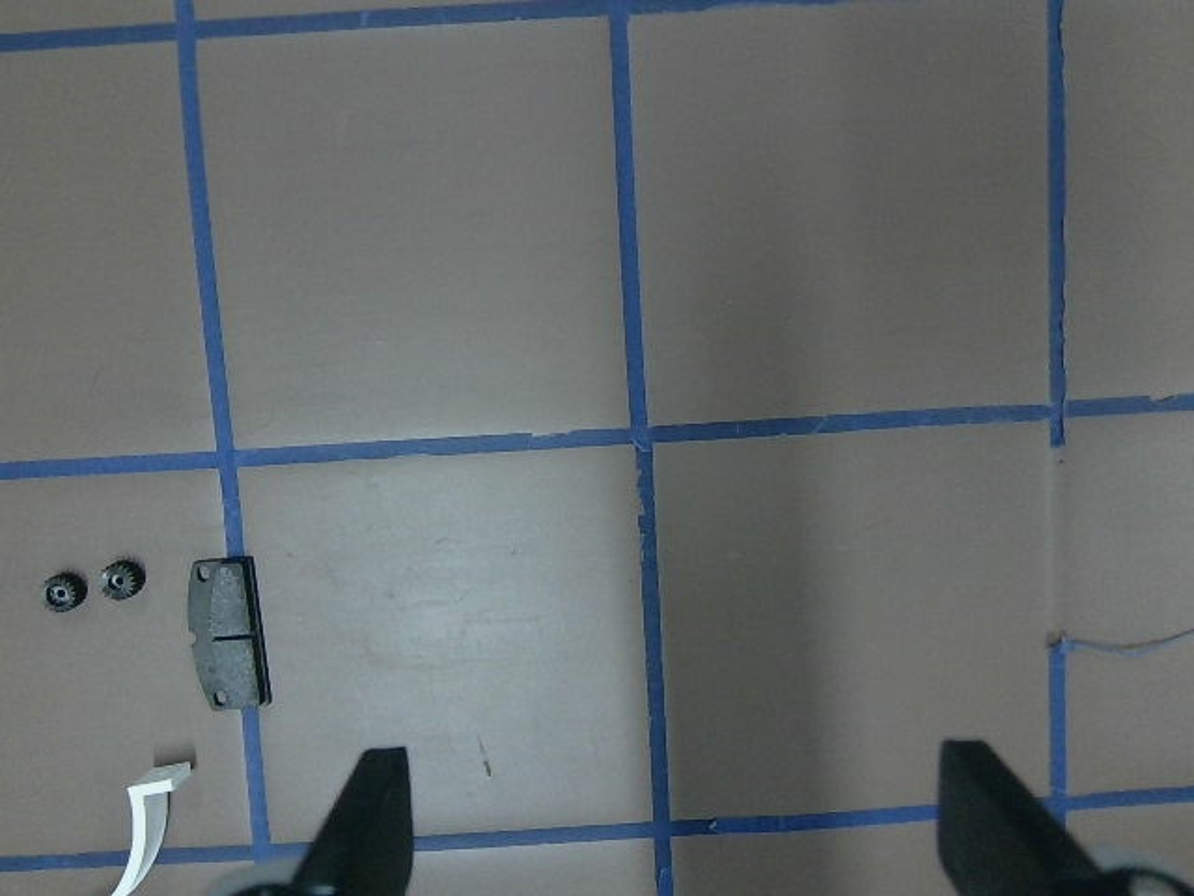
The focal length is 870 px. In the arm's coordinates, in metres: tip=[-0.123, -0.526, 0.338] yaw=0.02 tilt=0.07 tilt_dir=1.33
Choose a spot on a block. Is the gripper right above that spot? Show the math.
Block: pixel (230, 635)
Spot straight below the gripper: (617, 525)
Offset right in the image ≈ -0.224 m
Offset up in the image ≈ -0.059 m
Image right, in the arm's axes = (cos(yaw), sin(yaw)) = (cos(0.02), sin(0.02)) = (1.000, 0.020)
Image up, in the arm's axes = (-sin(yaw), cos(yaw)) = (-0.020, 1.000)
Move = offset right * image right + offset up * image up = -0.224 * (1.000, 0.020) + (-0.059) * (-0.020, 1.000) = (-0.223, -0.063) m
Goal = tip + move = (-0.123, -0.526) + (-0.223, -0.063) = (-0.346, -0.589) m
Distance to move = sqrt((-0.223)^2 + (-0.063)^2) = 0.232 m
Lined up (within 0.02 m)? 0.232 >= 0.02, so no
